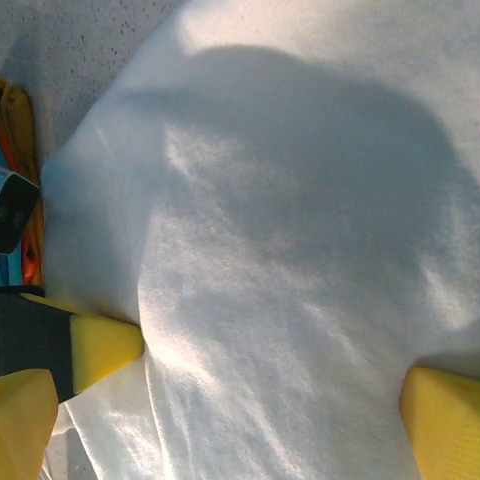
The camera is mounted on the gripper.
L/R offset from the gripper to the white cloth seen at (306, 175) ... Right: 2.5cm.
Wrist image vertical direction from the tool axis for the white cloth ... Up.
